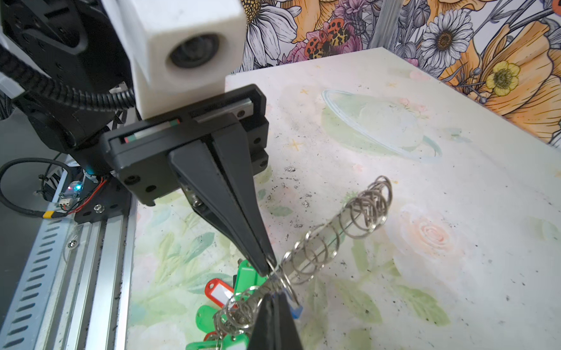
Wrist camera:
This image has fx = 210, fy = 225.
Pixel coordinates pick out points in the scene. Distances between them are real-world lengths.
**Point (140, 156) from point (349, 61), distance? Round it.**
Around 66 centimetres

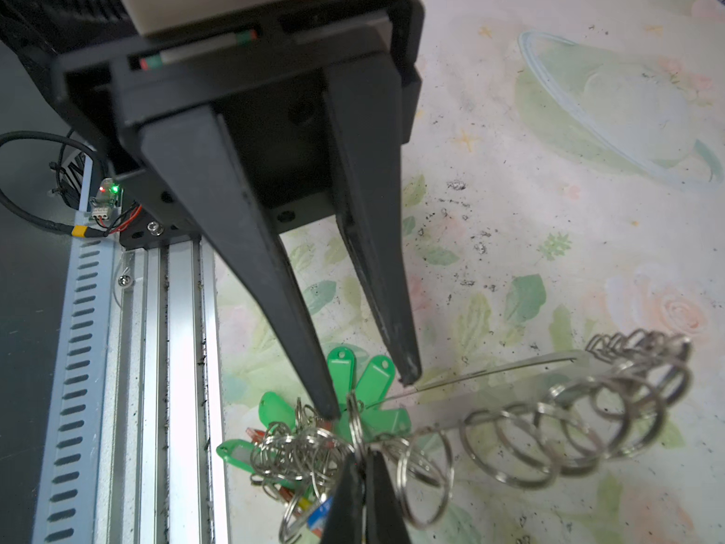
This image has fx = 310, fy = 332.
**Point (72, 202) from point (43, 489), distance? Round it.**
Around 24 centimetres

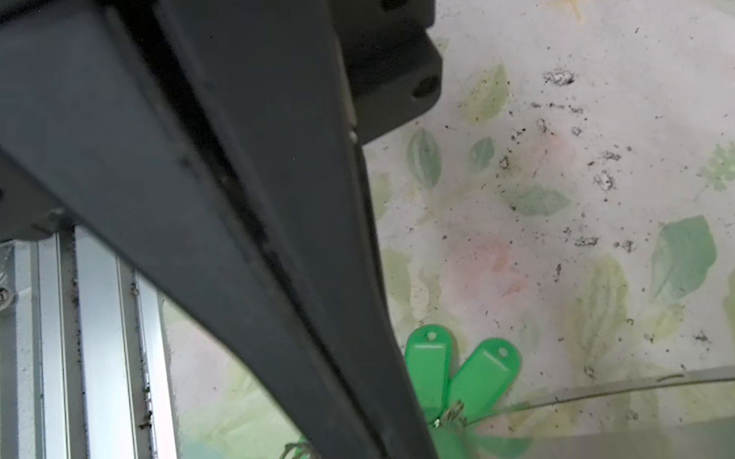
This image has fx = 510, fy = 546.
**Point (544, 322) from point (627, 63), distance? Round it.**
Around 16 centimetres

